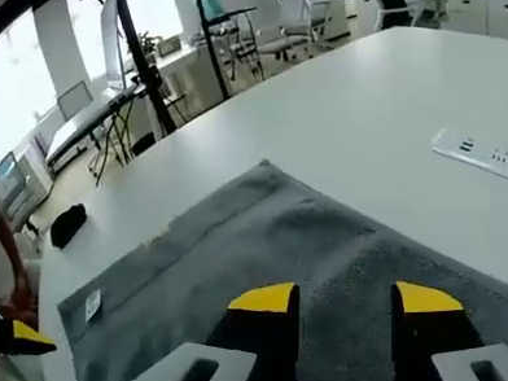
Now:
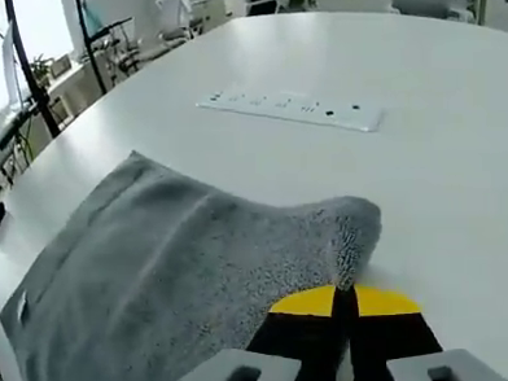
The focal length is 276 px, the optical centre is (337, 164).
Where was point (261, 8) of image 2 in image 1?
[394, 17]
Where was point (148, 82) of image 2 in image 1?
[316, 88]
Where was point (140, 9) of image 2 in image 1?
[256, 1]
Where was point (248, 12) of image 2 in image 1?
[381, 20]
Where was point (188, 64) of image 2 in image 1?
[372, 75]
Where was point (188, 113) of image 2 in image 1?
[429, 163]
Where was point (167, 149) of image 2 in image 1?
[426, 229]
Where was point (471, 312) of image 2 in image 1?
out of view
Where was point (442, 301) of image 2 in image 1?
out of view
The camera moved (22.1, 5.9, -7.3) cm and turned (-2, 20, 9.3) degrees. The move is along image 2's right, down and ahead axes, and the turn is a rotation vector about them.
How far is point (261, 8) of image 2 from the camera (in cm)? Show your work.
In image 1: (394, 17)
Lens distortion: too large to triangulate
Depth ≈ 207.0 cm
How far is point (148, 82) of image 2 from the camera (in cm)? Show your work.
In image 1: (316, 88)
Lens distortion: too large to triangulate
Depth ≈ 52.6 cm
